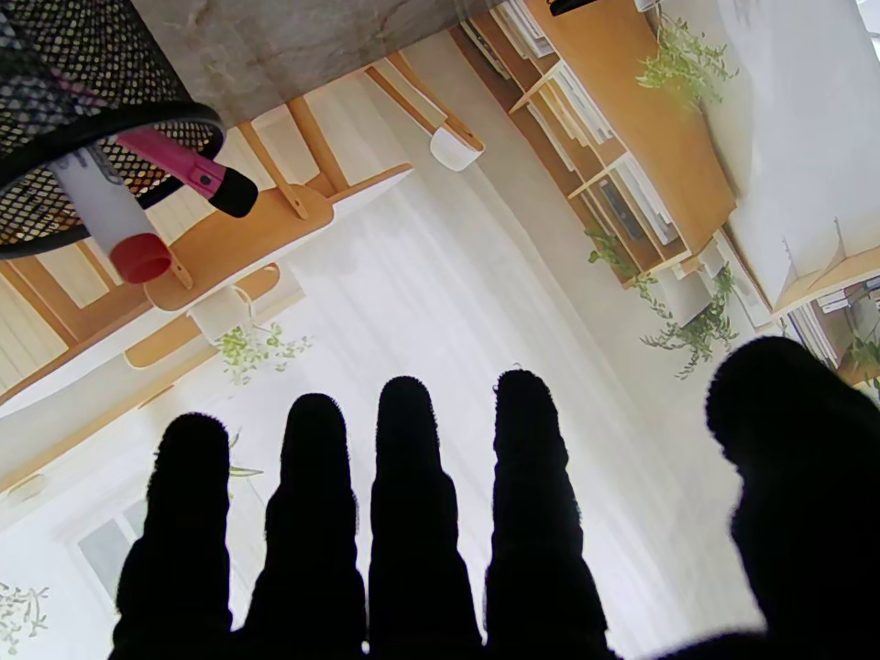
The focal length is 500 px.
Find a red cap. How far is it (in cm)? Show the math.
Position in the image: (140, 255)
Endpoints: (118, 272), (163, 243)
Size in pixels = sqrt((163 - 118)^2 + (272 - 243)^2) = 54 px
Physical size: about 1.3 cm
Depth = focal length * physical size / size in pixels = 500 * 1.3 / 54 = 12.0 cm
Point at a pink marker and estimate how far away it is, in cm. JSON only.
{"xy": [214, 180], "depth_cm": 19.0}
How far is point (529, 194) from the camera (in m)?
0.523
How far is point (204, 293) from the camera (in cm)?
43.0
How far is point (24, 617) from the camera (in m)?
0.391
